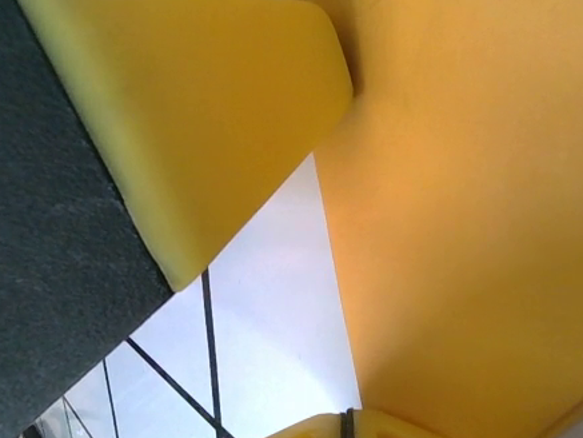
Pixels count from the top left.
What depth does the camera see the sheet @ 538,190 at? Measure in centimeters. approx. 6.0 centimeters
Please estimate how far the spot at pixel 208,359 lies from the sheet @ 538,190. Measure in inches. approx. 4.3 inches
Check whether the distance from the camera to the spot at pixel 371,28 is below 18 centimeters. yes
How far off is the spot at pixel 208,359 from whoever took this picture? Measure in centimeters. approx. 14.6 centimeters
